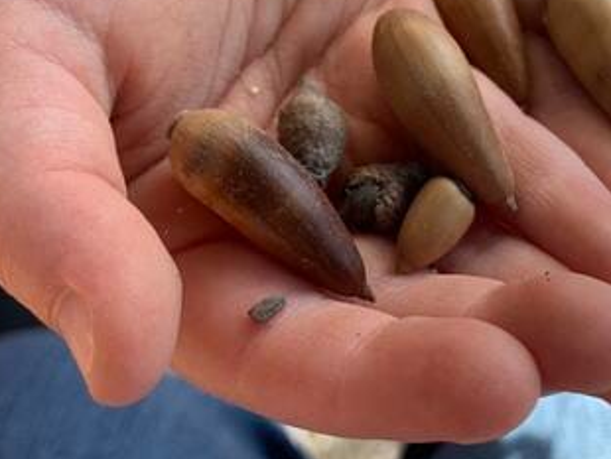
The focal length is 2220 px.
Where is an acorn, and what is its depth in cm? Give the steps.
Pixel: (265, 197)
Edges: (178, 117), (373, 296)
Size in pixels = sqrt((373 - 178)**2 + (296 - 117)**2) = 265 px
True size ~ 3.5 cm
Distance from the camera = focal length * true size / size in pixels = 2220 * 3.5 / 265 = 29.3 cm
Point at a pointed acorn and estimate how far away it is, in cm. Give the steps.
Pixel: (440, 103)
Edges: (385, 12), (509, 209)
Size in pixels = sqrt((509 - 385)**2 + (209 - 12)**2) = 233 px
True size ~ 3.4 cm
Distance from the camera = focal length * true size / size in pixels = 2220 * 3.4 / 233 = 32.4 cm
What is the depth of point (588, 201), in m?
0.310
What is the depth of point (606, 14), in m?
0.333
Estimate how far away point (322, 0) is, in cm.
33.5
